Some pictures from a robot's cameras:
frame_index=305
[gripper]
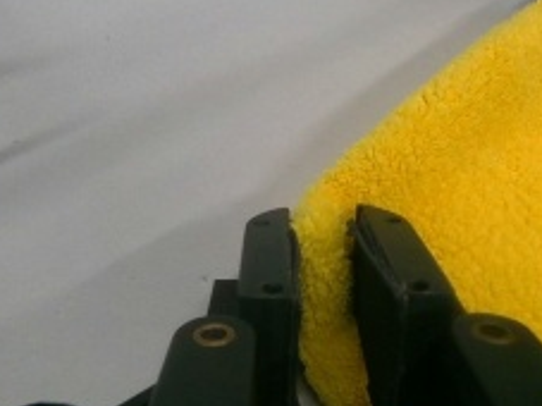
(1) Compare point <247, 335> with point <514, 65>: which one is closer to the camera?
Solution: point <247, 335>
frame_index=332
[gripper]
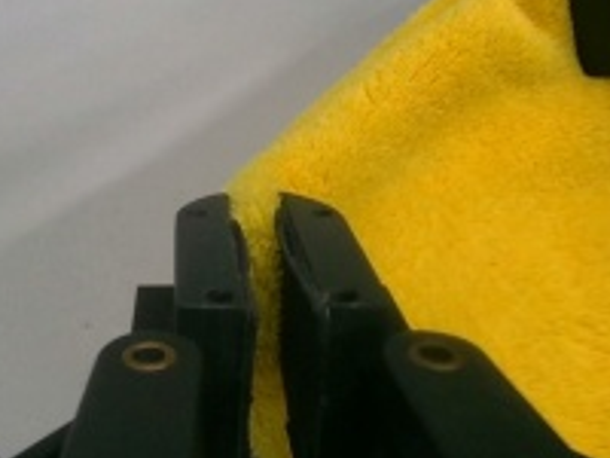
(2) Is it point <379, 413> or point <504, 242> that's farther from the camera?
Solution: point <504, 242>
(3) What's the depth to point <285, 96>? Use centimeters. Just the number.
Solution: 18.4
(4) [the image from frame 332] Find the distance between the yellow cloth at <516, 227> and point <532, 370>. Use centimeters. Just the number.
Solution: 3.4
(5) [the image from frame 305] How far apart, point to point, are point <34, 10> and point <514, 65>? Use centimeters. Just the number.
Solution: 12.7
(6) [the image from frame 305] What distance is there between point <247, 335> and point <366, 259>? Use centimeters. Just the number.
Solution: 2.7
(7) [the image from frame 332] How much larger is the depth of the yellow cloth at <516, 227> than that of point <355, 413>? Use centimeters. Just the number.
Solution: 8.6
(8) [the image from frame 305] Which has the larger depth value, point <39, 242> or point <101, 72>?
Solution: point <101, 72>
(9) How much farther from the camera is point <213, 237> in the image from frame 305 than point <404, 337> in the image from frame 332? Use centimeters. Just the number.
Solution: 4.2
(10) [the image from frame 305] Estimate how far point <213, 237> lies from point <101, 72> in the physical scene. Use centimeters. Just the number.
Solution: 5.4
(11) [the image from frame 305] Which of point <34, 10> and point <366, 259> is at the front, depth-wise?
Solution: point <366, 259>
